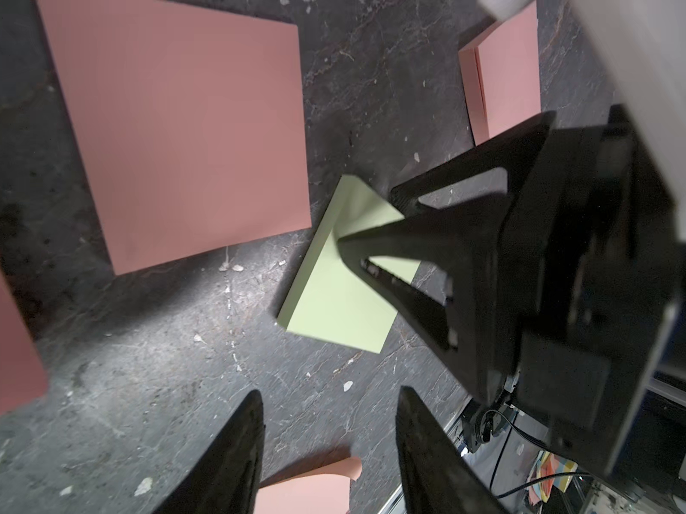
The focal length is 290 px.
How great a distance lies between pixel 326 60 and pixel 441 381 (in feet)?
0.847

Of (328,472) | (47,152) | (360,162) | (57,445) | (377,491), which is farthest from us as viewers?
(377,491)

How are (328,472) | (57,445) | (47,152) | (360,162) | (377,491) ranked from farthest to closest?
1. (377,491)
2. (328,472)
3. (360,162)
4. (57,445)
5. (47,152)

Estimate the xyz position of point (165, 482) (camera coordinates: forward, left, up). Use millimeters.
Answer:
(128, 79, -94)

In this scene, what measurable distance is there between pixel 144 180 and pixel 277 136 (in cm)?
5.1

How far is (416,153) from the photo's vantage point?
0.173 meters

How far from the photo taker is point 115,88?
0.081m

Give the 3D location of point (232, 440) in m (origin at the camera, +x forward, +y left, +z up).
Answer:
(0.077, 0.029, -0.045)

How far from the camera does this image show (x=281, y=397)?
0.157m

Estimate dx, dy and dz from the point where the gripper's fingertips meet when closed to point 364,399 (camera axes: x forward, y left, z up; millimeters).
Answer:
(109, -19, -46)

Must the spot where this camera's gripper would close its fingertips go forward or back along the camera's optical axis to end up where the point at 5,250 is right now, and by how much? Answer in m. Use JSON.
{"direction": "back", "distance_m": 0.020}

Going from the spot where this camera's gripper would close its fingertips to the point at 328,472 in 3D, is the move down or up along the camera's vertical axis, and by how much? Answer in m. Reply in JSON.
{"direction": "down", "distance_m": 0.086}

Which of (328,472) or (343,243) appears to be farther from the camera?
(328,472)

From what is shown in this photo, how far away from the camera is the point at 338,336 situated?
0.517 ft

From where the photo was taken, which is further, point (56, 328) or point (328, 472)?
point (328, 472)

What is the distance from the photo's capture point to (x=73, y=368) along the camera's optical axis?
0.095 m

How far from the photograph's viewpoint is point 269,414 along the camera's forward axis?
15.5 cm

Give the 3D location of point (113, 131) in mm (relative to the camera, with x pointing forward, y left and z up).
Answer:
(84, 71, 36)

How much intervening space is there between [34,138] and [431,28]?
178 millimetres

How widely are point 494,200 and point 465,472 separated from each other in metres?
0.068

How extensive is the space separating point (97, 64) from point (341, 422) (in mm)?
206

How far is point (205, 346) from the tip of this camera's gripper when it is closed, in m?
0.062

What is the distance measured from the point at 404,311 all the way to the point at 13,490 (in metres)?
0.146

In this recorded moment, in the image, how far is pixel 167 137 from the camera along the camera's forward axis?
3.66 inches

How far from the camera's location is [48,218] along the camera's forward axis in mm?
81

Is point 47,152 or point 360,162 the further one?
point 360,162

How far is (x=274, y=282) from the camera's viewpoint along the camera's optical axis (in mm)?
135
